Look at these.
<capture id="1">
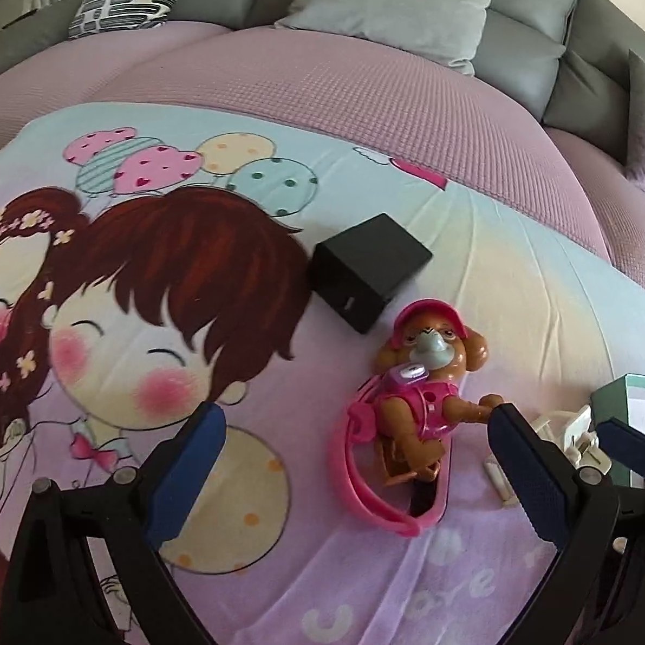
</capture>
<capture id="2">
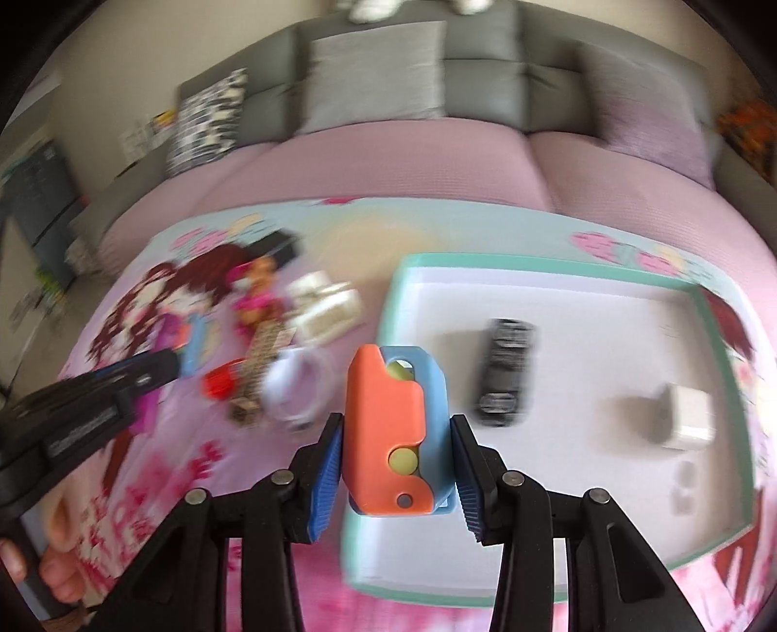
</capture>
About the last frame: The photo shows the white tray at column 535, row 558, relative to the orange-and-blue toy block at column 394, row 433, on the right.
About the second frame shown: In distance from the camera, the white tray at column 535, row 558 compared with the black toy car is closer.
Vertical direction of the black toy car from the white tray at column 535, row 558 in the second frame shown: up
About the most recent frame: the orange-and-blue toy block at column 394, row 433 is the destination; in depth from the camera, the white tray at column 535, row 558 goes farther
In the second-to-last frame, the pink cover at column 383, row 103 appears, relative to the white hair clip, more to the left.
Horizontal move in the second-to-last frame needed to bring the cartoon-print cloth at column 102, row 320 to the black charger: right.
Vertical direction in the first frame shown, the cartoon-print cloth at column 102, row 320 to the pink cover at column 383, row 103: up.
